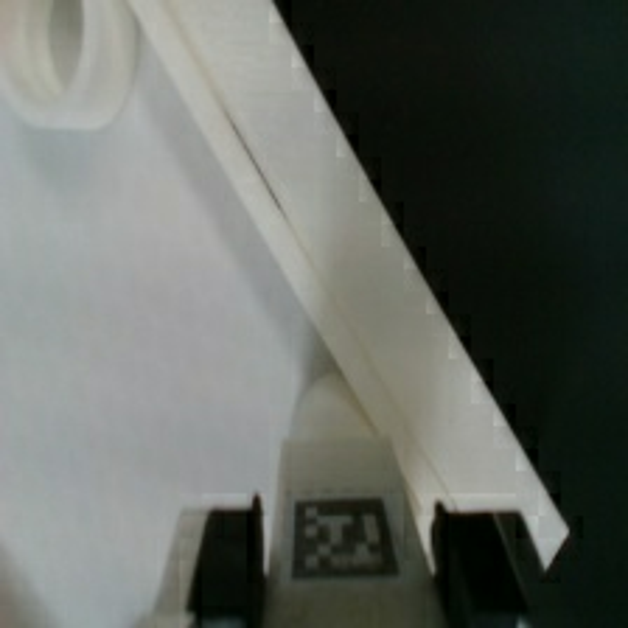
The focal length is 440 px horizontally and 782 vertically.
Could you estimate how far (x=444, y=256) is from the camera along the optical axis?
15.3cm

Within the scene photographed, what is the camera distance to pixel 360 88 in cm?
14.8

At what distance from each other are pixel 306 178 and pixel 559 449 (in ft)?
0.35

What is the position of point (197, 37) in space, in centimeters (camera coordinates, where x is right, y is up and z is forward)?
(-3.4, 4.3, 12.4)

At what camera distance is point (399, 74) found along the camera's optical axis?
14.7 centimetres

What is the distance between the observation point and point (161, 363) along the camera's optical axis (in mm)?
160

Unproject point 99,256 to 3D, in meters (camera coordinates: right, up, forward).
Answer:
(-0.078, 0.010, 0.157)

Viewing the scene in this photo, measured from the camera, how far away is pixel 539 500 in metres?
0.13

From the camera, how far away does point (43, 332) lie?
16.2 cm

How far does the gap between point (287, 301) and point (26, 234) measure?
0.09m

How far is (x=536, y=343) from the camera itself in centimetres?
15.5

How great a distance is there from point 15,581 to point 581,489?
0.709 feet

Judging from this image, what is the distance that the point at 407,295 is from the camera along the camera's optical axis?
12.7cm

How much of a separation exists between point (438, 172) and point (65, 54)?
0.401ft

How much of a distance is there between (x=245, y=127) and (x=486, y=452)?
8.9 centimetres

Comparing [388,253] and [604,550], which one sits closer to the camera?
[388,253]

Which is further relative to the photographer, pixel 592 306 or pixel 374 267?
pixel 592 306

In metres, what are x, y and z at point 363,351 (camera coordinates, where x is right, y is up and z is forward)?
(0.013, -0.007, 0.130)

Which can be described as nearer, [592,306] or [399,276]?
[399,276]

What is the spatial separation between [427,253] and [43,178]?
13.5cm

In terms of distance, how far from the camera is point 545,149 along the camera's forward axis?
14.7 cm
